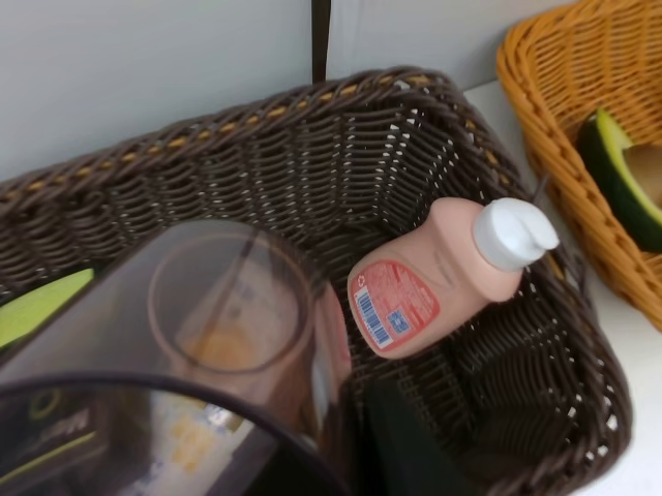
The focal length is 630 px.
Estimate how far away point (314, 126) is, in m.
0.34
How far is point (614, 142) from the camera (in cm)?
38.1
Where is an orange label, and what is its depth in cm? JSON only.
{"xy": [396, 305], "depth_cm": 31.6}
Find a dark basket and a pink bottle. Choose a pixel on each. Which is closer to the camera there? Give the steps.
Dark basket: pixel (338, 165), depth ≈ 36.2 cm
Pink bottle: pixel (424, 283), depth ≈ 29.9 cm
Compare the depths: 29.9 < 36.2
Closer: pink bottle
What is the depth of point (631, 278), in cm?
32.4
